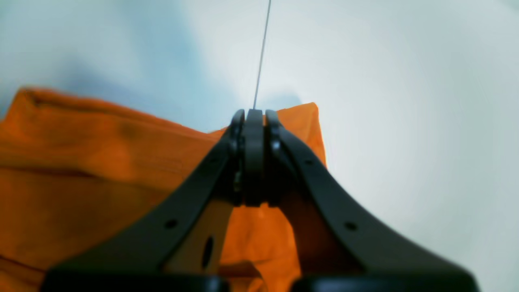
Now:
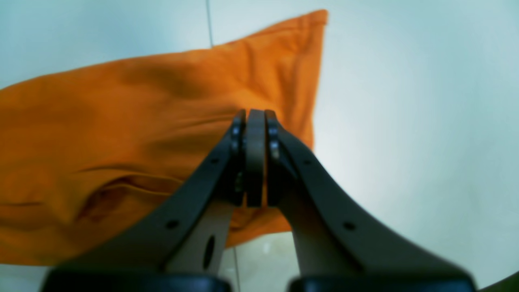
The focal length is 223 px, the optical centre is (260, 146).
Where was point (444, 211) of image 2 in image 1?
out of view
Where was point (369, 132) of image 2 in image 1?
hidden
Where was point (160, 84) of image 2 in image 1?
hidden
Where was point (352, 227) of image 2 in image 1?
on the gripper
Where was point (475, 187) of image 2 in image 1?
out of view
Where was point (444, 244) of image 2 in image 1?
out of view
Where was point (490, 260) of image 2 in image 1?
out of view
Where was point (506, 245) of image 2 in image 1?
out of view
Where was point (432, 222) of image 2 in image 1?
out of view
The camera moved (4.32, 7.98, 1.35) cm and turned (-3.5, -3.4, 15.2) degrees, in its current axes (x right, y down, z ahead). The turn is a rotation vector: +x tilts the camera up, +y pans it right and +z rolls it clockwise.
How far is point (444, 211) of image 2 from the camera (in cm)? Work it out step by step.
Match in image 1: out of view, so can't triangulate
Depth by eye ~ 18.9 cm
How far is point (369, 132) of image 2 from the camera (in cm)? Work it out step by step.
Match in image 1: hidden, so can't triangulate
Depth by eye ~ 18.6 cm
